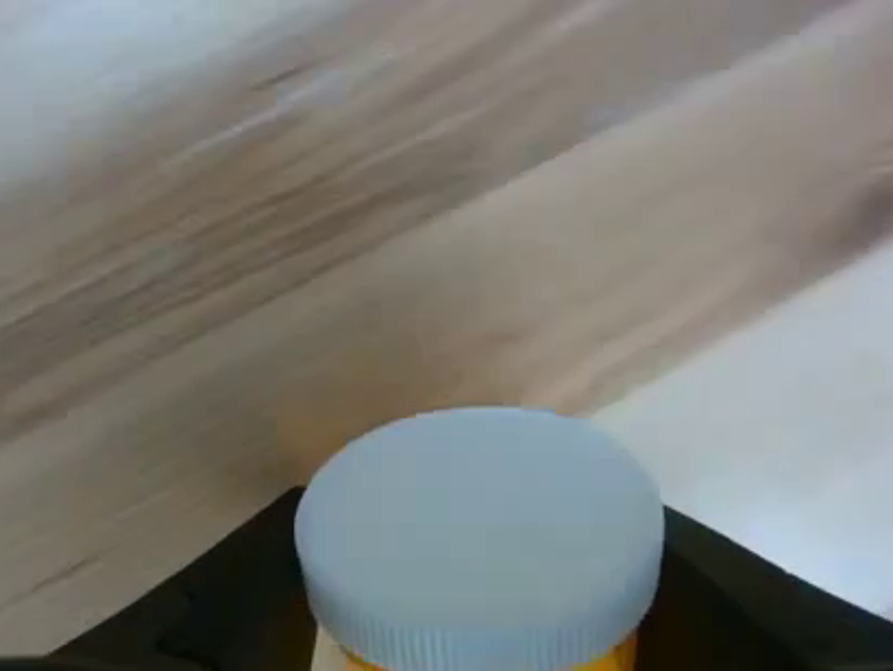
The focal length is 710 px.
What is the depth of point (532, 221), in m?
0.110
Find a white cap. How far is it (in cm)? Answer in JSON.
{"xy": [482, 534], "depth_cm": 8.2}
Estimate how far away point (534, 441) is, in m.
0.094
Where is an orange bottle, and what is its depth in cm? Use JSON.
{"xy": [480, 656], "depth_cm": 7.2}
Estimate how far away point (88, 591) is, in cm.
11.0
